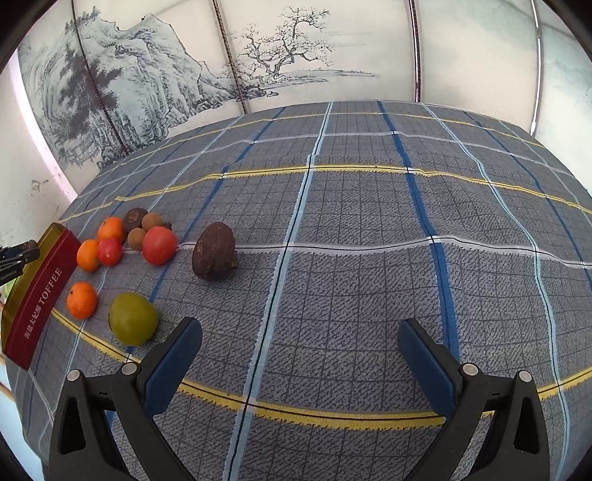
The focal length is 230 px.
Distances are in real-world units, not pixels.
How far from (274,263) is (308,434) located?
0.370 ft

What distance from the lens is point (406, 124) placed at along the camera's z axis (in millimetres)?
309

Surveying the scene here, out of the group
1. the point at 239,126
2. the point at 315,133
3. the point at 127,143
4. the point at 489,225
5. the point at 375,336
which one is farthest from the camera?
the point at 127,143

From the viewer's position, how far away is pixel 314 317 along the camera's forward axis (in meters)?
0.129

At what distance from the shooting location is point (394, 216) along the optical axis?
0.571 ft

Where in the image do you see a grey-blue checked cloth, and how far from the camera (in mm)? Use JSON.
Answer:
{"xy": [373, 229], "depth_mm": 168}

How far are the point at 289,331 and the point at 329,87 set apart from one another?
61.4 cm

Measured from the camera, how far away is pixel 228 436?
86 millimetres

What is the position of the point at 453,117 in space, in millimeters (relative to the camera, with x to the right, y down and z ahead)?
(310, -248, 334)

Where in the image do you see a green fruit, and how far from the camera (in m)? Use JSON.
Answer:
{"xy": [133, 318], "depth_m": 0.117}

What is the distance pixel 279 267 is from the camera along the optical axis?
160 mm

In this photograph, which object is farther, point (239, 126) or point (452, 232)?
point (239, 126)

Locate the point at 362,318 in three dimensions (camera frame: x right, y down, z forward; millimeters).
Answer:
(38, 44, 123)

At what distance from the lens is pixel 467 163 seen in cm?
21.6

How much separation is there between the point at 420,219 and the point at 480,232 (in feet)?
0.180

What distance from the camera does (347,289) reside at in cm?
13.8

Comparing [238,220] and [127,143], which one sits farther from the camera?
[127,143]

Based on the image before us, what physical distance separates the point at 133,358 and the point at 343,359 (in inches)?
5.78

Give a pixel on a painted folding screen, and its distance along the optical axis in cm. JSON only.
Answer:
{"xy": [184, 71], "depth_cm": 48.8}

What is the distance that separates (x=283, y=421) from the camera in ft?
0.296
